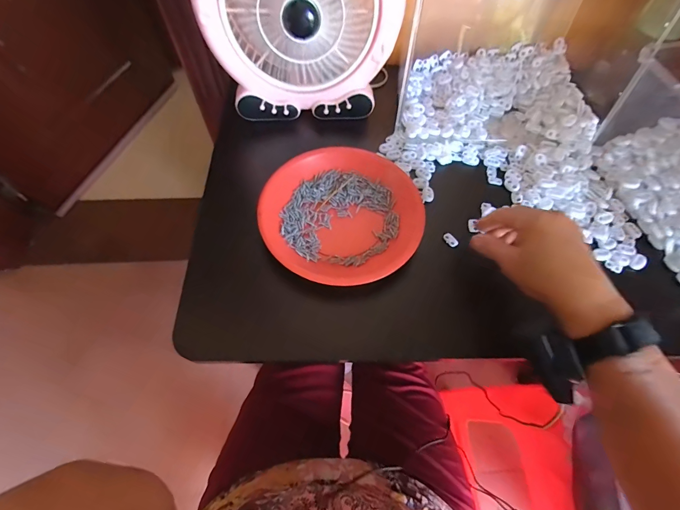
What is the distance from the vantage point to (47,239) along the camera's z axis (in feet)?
4.24

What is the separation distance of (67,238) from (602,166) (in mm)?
1659

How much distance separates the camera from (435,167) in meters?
0.47

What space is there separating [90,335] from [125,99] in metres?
1.01

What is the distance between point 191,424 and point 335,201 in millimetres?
1047

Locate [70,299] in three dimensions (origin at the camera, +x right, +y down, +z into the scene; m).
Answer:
(-0.886, 0.146, 1.096)

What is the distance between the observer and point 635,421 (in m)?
0.26

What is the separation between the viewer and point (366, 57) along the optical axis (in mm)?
438

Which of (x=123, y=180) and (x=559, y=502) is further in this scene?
(x=123, y=180)

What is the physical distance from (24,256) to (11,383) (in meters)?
0.52

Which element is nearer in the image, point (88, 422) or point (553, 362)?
point (553, 362)

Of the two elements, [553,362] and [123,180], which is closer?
[553,362]

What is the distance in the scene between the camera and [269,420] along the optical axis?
1.723ft

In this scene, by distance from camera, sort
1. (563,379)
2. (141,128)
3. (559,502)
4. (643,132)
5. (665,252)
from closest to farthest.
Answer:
(563,379) → (665,252) → (643,132) → (559,502) → (141,128)

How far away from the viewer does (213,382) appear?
1.15 meters

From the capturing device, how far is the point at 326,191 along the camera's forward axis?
17.23 inches

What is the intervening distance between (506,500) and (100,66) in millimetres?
2012

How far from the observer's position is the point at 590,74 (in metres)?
0.57

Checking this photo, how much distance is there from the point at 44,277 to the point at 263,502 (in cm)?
123.3

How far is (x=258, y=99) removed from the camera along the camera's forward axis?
47.3 cm

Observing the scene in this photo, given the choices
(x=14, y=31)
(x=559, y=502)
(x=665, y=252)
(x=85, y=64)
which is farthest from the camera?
(x=85, y=64)

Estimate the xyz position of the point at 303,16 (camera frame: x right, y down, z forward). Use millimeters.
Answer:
(-42, -276, 387)

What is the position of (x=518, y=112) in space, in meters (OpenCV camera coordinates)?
(0.276, -0.222, 0.517)
